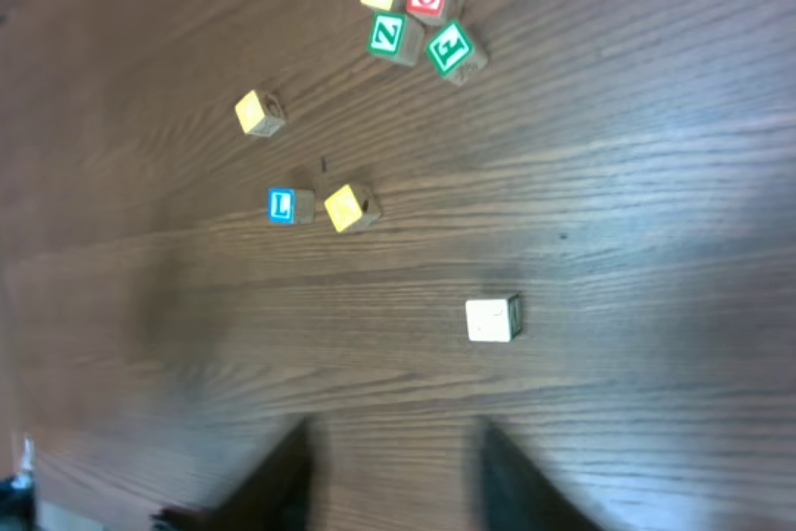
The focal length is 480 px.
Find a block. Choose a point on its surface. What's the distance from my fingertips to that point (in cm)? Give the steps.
Where the fingertips would meet: pixel (392, 439), depth ~ 9.5 cm
Block: pixel (354, 208), depth ~ 39.5 cm
Forward = object depth - fingertip depth = 39.5 - 9.5 = 30.0 cm
Right of the fingertips ~ -3.2 cm
Down from the fingertips ~ -8.0 cm
Straight-line distance = sqrt(forward**2 + right**2 + down**2) = sqrt(30.0**2 + (-3.2)**2 + (-8.0)**2) = 31.2 cm
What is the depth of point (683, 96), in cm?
29.5
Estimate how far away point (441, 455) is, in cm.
40.8
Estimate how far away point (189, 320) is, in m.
0.574
